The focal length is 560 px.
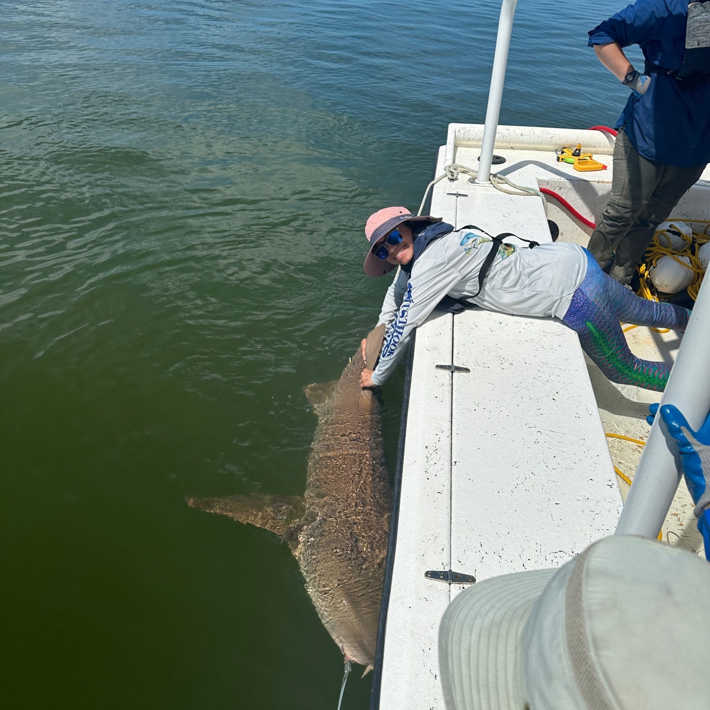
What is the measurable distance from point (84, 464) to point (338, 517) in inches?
79.9

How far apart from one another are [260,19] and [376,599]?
15.9 m

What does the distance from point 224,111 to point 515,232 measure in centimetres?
741

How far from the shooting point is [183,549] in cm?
379

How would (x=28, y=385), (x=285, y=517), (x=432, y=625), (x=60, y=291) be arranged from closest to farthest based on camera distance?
(x=432, y=625) → (x=285, y=517) → (x=28, y=385) → (x=60, y=291)

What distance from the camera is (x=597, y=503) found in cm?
227

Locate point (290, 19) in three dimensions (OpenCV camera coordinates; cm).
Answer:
(-174, -911, 1532)

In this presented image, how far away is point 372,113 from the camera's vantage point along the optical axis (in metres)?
10.3

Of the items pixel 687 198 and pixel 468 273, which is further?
pixel 687 198

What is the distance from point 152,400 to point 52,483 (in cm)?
101

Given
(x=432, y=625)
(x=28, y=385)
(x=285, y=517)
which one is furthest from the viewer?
(x=28, y=385)

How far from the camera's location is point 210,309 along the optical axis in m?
5.82

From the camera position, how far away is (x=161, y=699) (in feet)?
10.2

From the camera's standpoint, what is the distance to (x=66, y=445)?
14.5 ft

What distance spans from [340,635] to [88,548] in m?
1.79

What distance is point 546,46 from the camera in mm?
15039

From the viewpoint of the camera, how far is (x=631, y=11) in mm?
3486

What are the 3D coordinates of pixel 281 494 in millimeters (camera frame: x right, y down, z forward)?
(-542, 1026, 4152)

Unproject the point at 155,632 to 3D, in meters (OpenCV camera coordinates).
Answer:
(-1.19, 1.66, 3.37)

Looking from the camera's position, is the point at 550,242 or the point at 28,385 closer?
the point at 550,242

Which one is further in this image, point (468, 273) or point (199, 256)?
point (199, 256)

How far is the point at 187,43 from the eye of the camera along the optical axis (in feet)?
42.3

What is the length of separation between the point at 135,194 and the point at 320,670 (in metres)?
6.34
